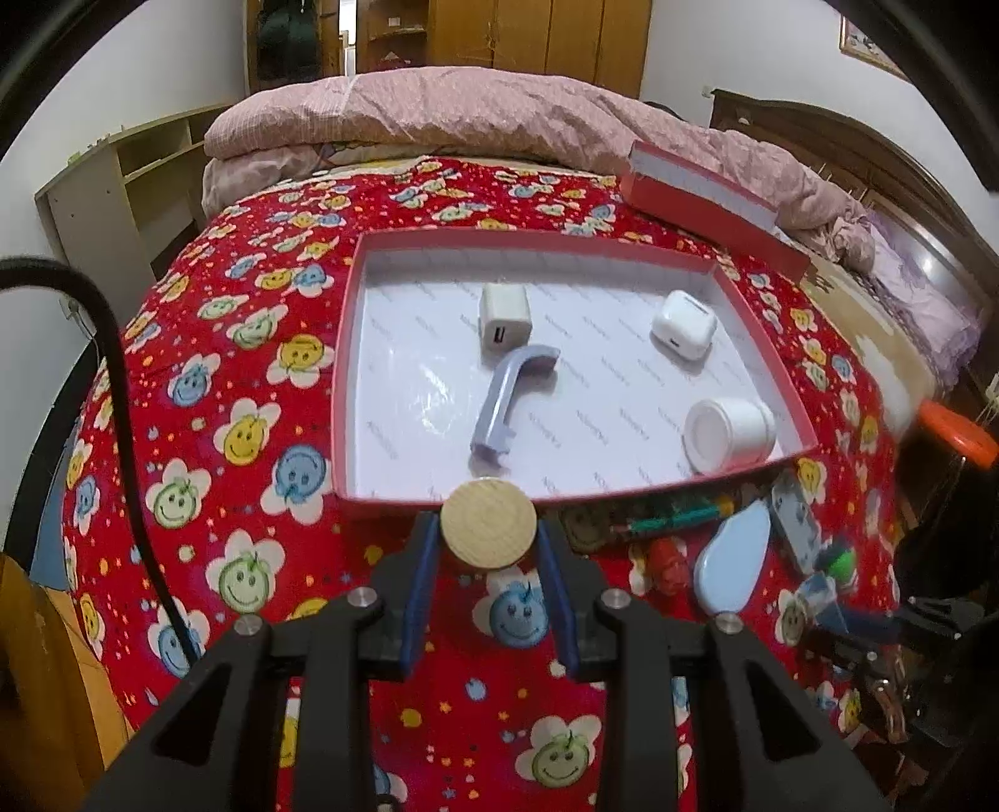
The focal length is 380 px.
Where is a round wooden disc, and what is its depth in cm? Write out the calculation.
Position in the image: (489, 522)
Opposite edges: (455, 489), (523, 558)
Size in the image = √((523 - 455)² + (558 - 489)²) = 97 px
Real size ≈ 3.1 cm
Depth = focal length × real size / size in the image = 380 × 3.1 / 97 = 12.1 cm
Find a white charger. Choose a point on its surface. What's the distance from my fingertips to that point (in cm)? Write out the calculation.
Where the fingertips would meet: pixel (483, 527), depth ≈ 13.1 cm
White charger: pixel (504, 315), depth ≈ 19.2 cm
Ahead = object depth - fingertip depth = 19.2 - 13.1 = 6.1 cm
Right of the fingertips ≈ 1.1 cm
Down from the fingertips ≈ -9.3 cm
Total distance = √(ahead² + right² + down²) = √(6.1² + 1.1² + (-9.3)²) = 11.2 cm
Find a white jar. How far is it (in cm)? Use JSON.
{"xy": [728, 435], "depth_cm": 16.0}
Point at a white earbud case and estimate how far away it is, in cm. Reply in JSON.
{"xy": [684, 325], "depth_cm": 21.9}
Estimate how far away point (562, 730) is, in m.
0.122
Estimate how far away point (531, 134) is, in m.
0.560
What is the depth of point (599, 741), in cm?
11.9
